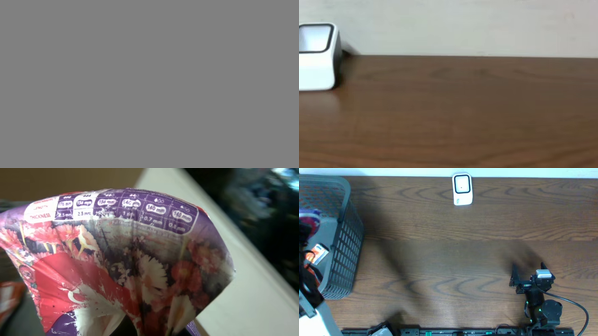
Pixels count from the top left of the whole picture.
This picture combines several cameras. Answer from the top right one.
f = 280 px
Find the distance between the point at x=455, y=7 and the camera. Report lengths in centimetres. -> 56 cm
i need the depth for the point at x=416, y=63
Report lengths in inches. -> 22 in
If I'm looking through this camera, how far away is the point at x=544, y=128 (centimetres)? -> 40 cm
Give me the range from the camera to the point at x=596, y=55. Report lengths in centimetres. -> 63 cm
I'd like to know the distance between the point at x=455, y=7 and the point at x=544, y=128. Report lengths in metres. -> 0.30 m
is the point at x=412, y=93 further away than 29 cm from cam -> Yes
